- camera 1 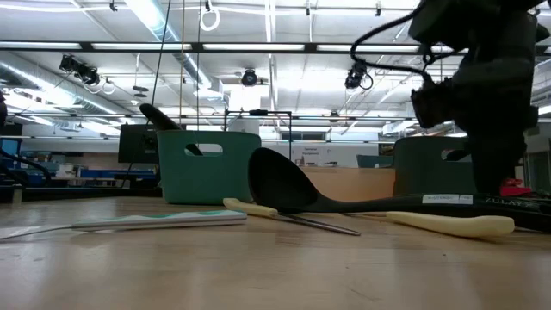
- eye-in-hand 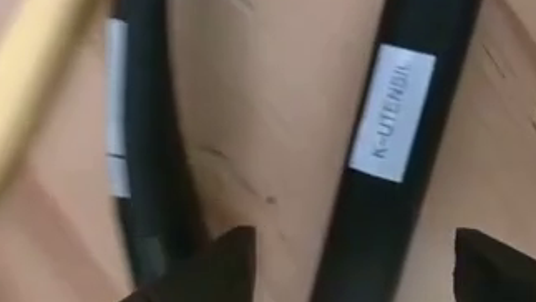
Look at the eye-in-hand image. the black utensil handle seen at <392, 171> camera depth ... 11 cm.
